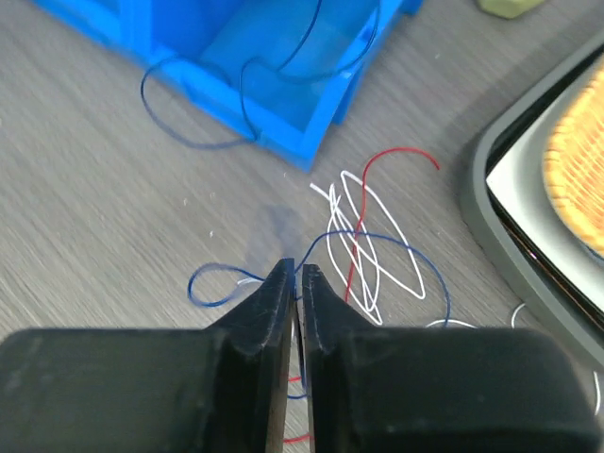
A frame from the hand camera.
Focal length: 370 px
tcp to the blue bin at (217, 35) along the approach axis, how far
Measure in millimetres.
about 258 millimetres

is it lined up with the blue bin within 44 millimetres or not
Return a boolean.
false

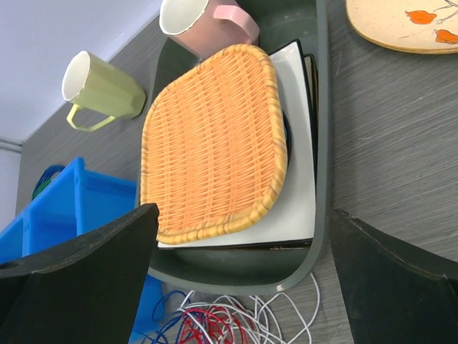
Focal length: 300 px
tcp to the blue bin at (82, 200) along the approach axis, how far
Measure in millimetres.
about 138 millimetres

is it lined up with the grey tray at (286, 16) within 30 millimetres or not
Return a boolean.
false

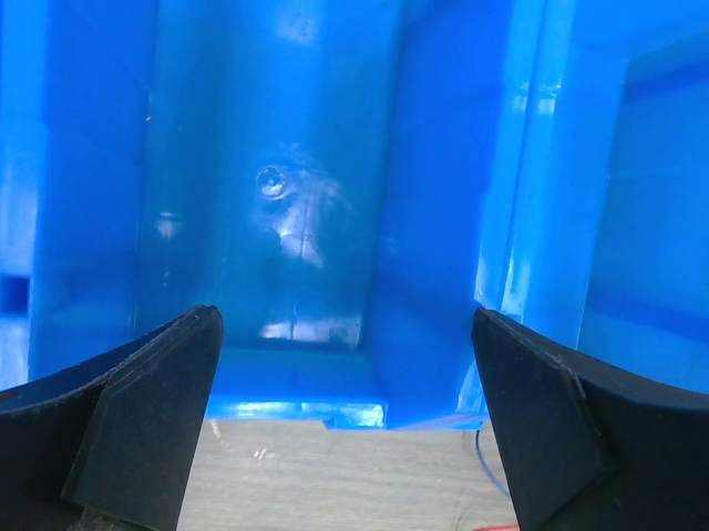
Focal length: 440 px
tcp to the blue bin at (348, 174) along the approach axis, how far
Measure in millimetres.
about 104 millimetres

